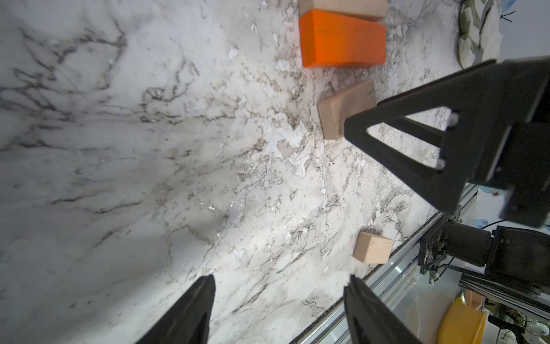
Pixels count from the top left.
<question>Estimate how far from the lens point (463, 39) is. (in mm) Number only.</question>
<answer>299</answer>
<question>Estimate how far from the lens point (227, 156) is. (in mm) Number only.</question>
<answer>117</answer>
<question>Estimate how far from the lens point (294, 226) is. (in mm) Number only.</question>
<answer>158</answer>
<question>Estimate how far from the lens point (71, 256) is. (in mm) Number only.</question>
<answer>83</answer>
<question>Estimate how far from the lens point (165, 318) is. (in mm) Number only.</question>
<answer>68</answer>
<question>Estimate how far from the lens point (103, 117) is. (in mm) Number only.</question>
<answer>83</answer>
